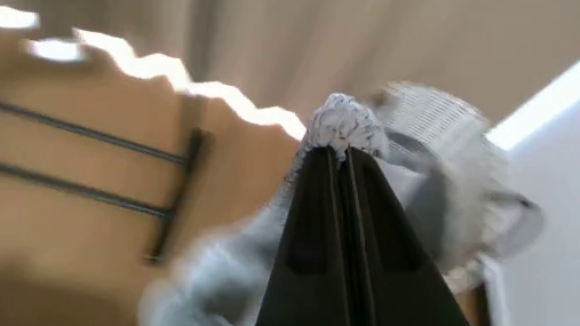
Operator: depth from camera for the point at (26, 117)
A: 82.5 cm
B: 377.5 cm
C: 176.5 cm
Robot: A: 82.5 cm
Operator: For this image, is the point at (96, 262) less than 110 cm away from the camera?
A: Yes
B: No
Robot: A: Yes
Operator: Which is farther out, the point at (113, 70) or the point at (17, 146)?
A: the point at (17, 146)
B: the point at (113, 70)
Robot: B: the point at (113, 70)
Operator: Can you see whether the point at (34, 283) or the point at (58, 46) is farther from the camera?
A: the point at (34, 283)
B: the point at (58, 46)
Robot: B: the point at (58, 46)
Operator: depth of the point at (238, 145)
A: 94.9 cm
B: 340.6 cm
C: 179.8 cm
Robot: A: 94.9 cm
